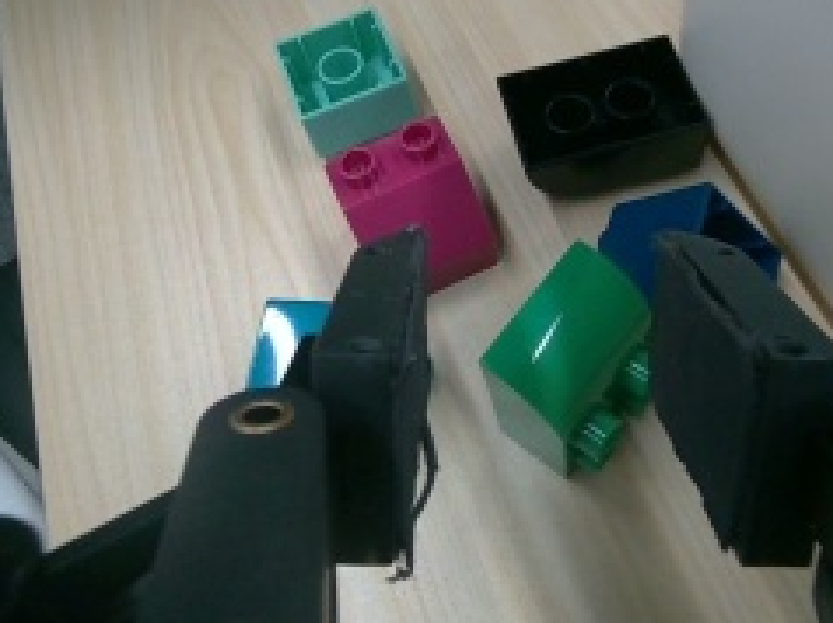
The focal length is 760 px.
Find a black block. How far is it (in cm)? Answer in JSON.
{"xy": [603, 117], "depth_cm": 19.9}
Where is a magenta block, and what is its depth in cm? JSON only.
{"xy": [414, 194], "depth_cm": 18.5}
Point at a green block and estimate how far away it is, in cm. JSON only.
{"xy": [568, 355], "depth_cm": 14.3}
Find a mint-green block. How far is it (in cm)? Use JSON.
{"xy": [348, 78], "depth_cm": 21.3}
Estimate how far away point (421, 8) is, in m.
0.253
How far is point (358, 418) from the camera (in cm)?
7.3
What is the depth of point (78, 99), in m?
0.251
